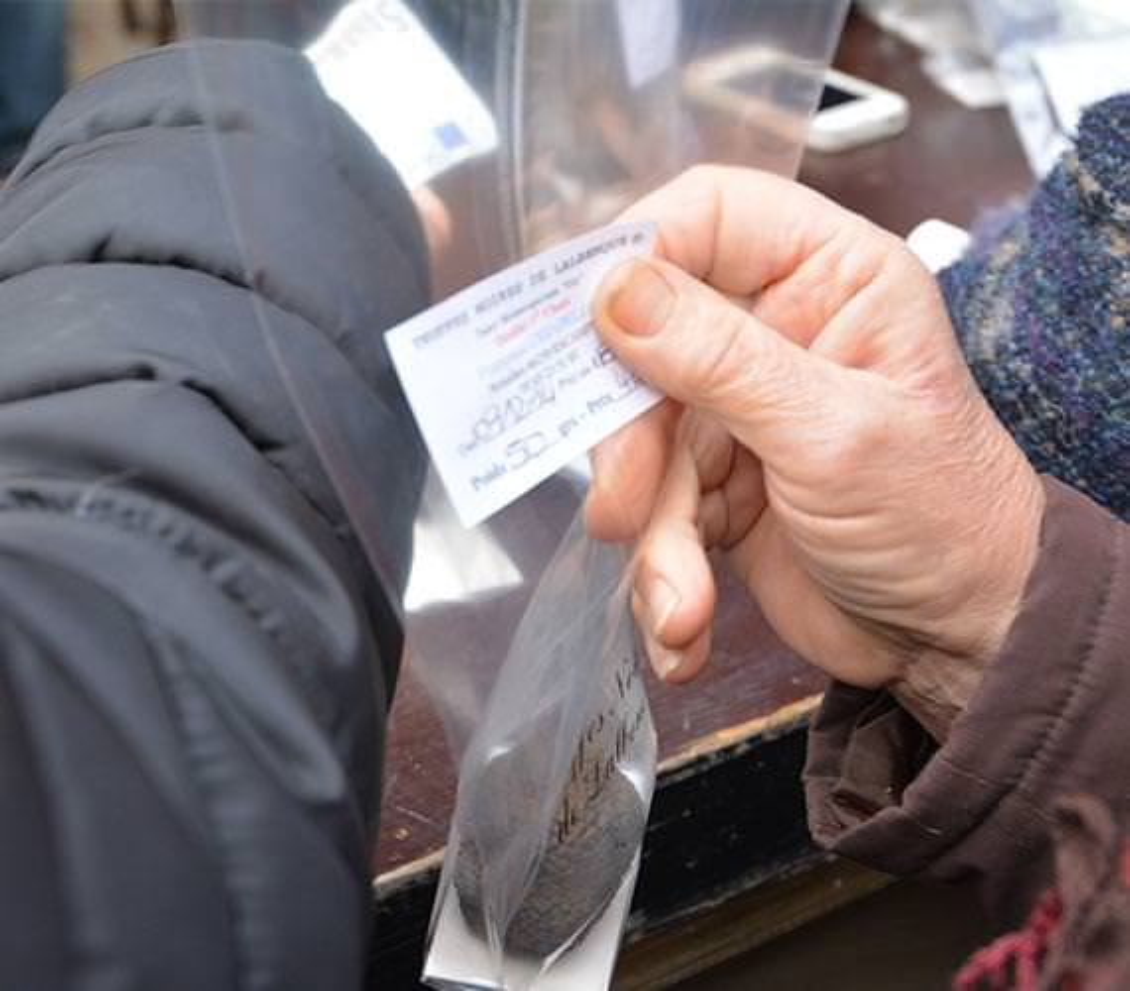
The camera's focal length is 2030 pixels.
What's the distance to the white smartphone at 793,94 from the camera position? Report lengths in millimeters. 955 millimeters
